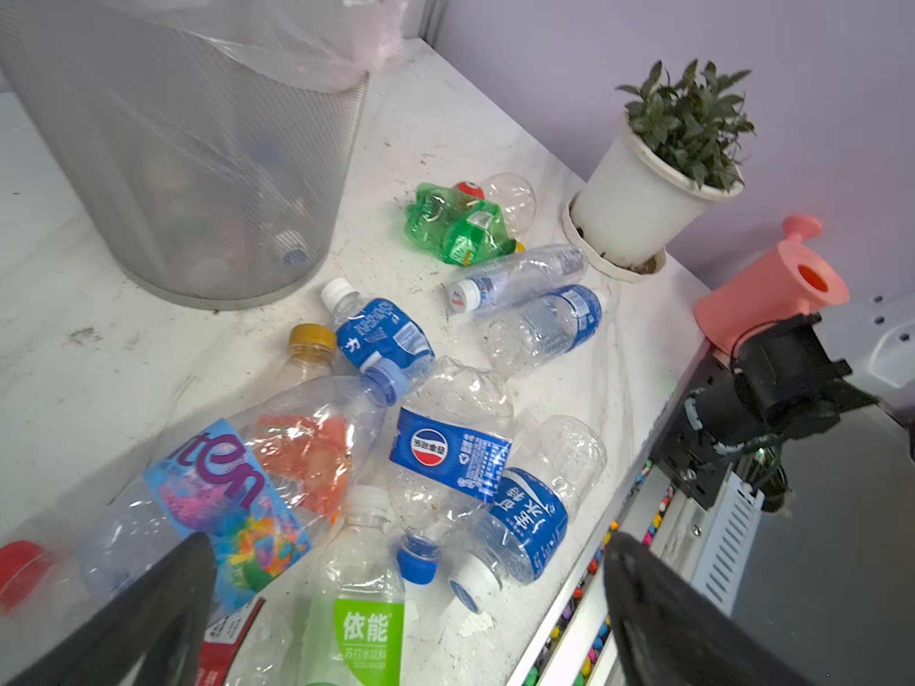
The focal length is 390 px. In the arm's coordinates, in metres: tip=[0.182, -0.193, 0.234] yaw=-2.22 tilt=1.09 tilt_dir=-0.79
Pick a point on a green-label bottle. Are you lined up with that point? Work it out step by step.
Green-label bottle: pixel (365, 623)
Where the gripper would land if lowered straight down: (337, 597)
Gap right in the picture ≈ 0.017 m
Gap up in the picture ≈ -0.012 m
Picture right, in the arm's axes = (cos(yaw), sin(yaw)) = (cos(-2.22), sin(-2.22)) = (-0.605, -0.797)
Picture up, in the arm's axes = (-sin(yaw), cos(yaw)) = (0.797, -0.605)
Move = gap right × picture right + gap up × picture up = 0.017 × (-0.605, -0.797) + (-0.012) × (0.797, -0.605) = (-0.020, -0.006) m
Goal = tip + move = (0.182, -0.193) + (-0.020, -0.006) = (0.162, -0.199) m
Distance to move = √((-0.020)² + (-0.006)²) = 0.021 m
Lined up (within 0.02 m)? 0.021 ≥ 0.02, so no
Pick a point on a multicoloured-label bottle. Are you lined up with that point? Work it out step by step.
Multicoloured-label bottle: pixel (225, 493)
Where the gripper would land if lowered straight down: (337, 597)
Gap right in the picture ≈ -0.068 m
Gap up in the picture ≈ 0.044 m
Picture right, in the arm's axes = (cos(yaw), sin(yaw)) = (cos(-2.22), sin(-2.22)) = (-0.605, -0.797)
Picture up, in the arm's axes = (-sin(yaw), cos(yaw)) = (0.797, -0.605)
Move = gap right × picture right + gap up × picture up = -0.068 × (-0.605, -0.797) + 0.044 × (0.797, -0.605) = (0.076, 0.028) m
Goal = tip + move = (0.182, -0.193) + (0.076, 0.028) = (0.258, -0.165) m
Distance to move = √(0.076² + 0.028²) = 0.081 m
Lined up (within 0.02 m)? 0.081 ≥ 0.02, so no
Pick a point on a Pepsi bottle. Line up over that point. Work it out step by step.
Pepsi bottle: pixel (448, 455)
Where the gripper would land if lowered straight down: (337, 597)
Gap right in the picture ≈ 0.071 m
Gap up in the picture ≈ 0.083 m
Picture right, in the arm's axes = (cos(yaw), sin(yaw)) = (cos(-2.22), sin(-2.22)) = (-0.605, -0.797)
Picture up, in the arm's axes = (-sin(yaw), cos(yaw)) = (0.797, -0.605)
Move = gap right × picture right + gap up × picture up = 0.071 × (-0.605, -0.797) + 0.083 × (0.797, -0.605) = (0.023, -0.107) m
Goal = tip + move = (0.182, -0.193) + (0.023, -0.107) = (0.205, -0.300) m
Distance to move = √(0.023² + (-0.107)²) = 0.109 m
Lined up before the move (within 0.02 m)? 0.109 ≥ 0.02, so no
